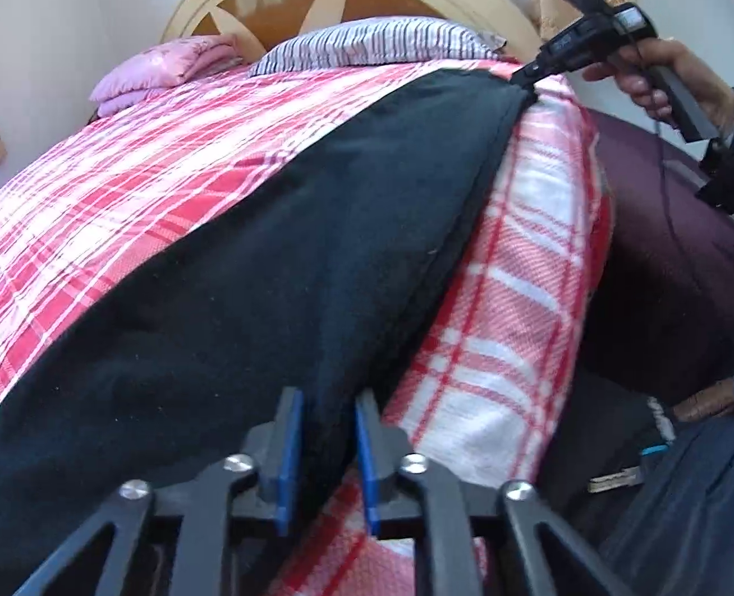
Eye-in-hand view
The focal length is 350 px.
The distance between the lens and the point at column 308, row 377 is 5 inches.
Along the camera's viewing axis, the point at column 469, row 56 is 21 inches out.
The point at column 63, row 395 and the point at column 211, row 32 are 63 inches apart.
The distance from the camera to the point at column 211, row 32 comes out to 41 inches.
The straight-line distance between the point at column 308, row 377 and the point at column 462, row 204 is 5 inches.
